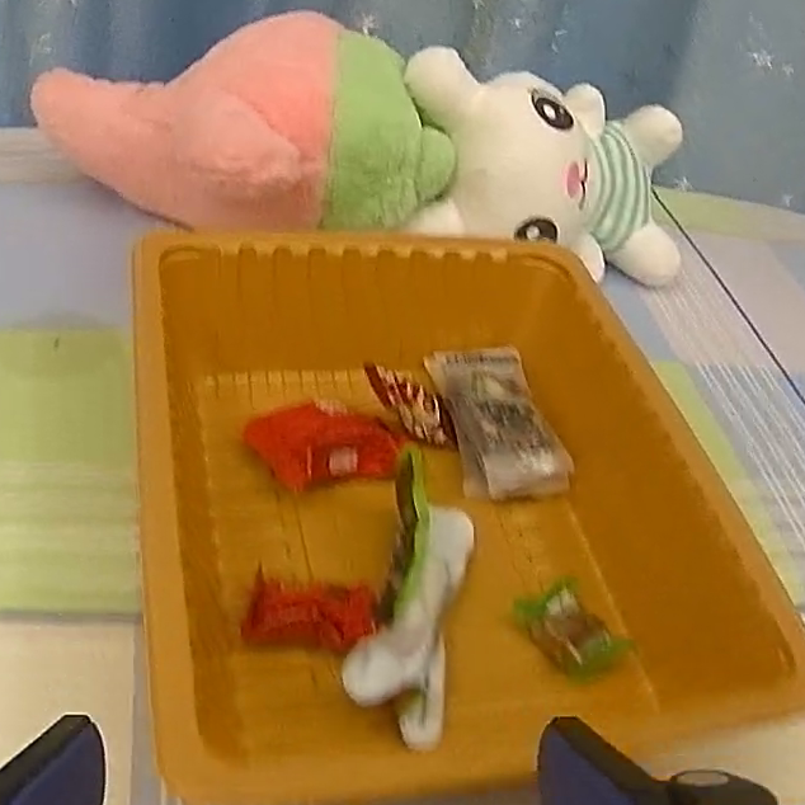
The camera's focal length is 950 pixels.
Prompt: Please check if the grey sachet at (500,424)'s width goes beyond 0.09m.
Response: no

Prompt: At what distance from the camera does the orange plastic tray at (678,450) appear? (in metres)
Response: roughly 0.352m

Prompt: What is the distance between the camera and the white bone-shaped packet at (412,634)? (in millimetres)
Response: roughly 326mm

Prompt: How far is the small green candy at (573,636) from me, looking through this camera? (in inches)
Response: roughly 13.6in

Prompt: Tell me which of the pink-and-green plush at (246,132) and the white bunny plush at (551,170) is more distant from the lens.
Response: the white bunny plush

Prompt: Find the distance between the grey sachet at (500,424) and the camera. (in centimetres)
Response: roughly 41.1cm

